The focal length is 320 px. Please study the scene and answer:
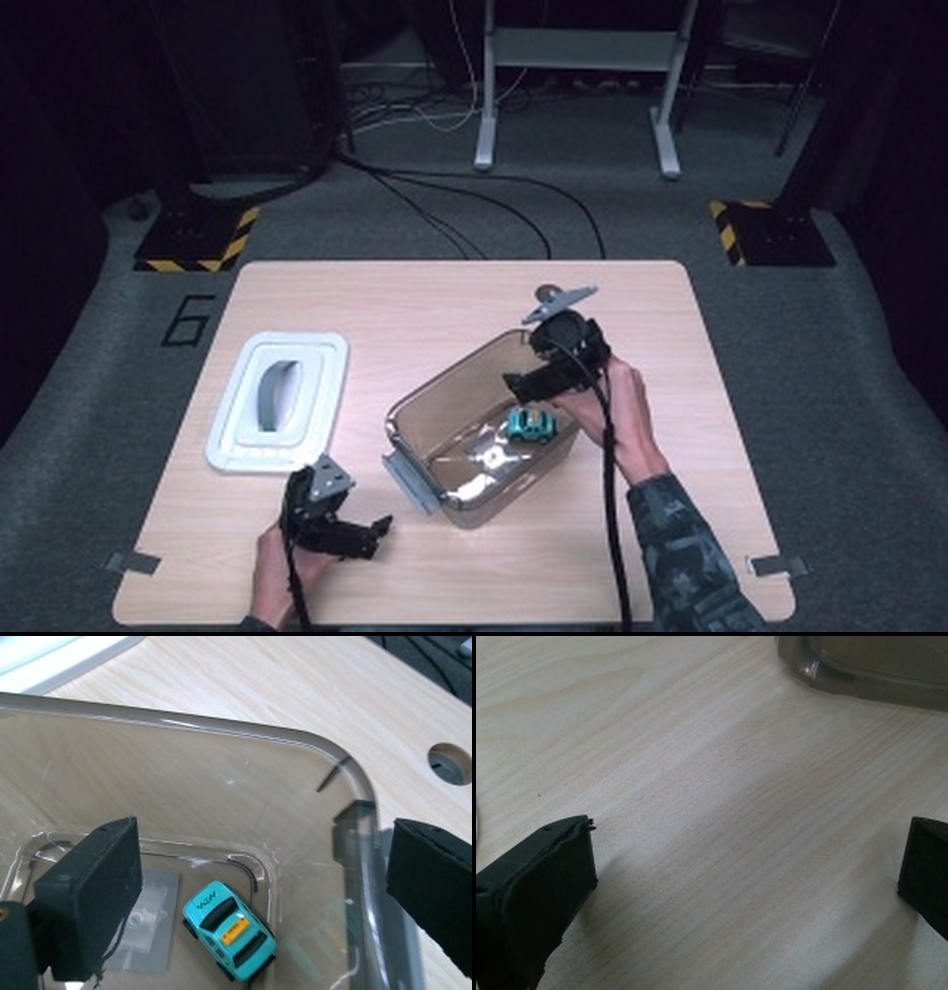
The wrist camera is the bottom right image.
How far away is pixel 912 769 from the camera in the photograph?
0.383 ft

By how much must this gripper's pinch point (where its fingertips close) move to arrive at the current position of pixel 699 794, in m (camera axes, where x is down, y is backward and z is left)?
(-0.014, 0.000, 0.016)

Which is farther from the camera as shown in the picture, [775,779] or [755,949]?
[775,779]

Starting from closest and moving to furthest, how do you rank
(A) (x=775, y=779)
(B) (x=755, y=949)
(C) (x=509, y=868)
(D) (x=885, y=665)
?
(C) (x=509, y=868) < (B) (x=755, y=949) < (A) (x=775, y=779) < (D) (x=885, y=665)

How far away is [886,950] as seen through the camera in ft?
0.298

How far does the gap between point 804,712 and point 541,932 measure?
0.382ft

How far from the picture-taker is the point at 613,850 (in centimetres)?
10.5

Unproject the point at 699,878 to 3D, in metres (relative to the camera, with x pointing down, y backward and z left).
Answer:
(0.021, -0.101, 0.004)

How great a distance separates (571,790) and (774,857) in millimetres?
75

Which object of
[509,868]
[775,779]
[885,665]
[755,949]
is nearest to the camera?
[509,868]

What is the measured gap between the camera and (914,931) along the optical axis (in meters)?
0.093

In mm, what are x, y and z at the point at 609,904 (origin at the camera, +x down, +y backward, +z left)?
(28, -97, 31)

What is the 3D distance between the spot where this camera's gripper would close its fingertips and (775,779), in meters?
0.023

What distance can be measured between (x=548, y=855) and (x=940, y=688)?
158 mm

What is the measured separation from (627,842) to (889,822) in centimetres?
8.9

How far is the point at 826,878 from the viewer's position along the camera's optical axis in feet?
0.328

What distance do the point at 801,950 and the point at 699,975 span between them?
30mm

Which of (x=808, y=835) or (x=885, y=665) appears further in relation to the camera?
(x=885, y=665)

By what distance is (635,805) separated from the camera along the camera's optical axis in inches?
4.41

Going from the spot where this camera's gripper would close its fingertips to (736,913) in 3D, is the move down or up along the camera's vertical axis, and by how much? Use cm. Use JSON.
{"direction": "down", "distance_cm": 2.3}

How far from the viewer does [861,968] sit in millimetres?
89

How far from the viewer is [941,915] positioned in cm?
7.4

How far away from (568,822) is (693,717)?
69mm

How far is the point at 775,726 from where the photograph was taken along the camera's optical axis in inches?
4.96

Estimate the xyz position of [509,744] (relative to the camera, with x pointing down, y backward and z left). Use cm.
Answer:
(-2.6, -12.4, 7.8)

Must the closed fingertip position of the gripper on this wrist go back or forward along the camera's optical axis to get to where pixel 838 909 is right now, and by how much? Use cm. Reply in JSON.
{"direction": "back", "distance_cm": 1.7}
